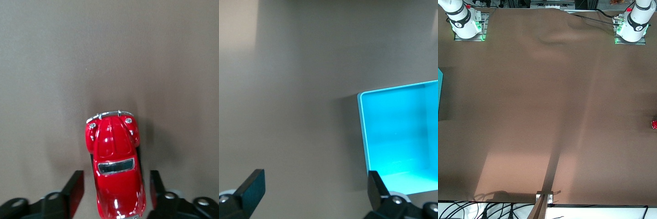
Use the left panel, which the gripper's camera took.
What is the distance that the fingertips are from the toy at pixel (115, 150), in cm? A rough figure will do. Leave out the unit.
4
